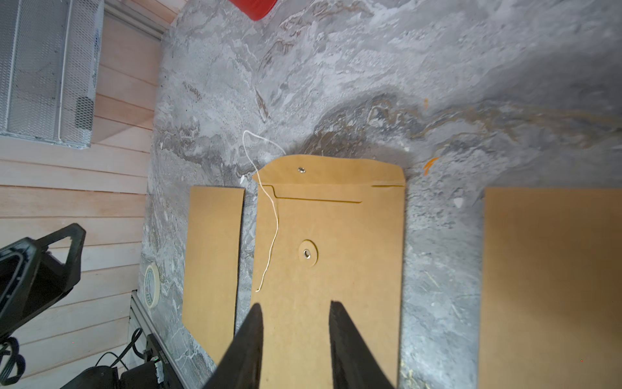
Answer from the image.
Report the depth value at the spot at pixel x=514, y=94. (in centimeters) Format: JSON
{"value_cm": 12.3}

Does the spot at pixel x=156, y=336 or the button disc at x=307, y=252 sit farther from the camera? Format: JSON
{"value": "spot at pixel x=156, y=336"}

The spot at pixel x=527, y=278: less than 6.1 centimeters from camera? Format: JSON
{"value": false}

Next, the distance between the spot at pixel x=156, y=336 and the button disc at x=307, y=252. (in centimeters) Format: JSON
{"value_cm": 49.8}

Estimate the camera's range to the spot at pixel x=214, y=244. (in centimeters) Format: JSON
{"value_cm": 33.7}

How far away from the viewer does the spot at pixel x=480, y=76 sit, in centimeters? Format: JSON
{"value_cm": 13.4}

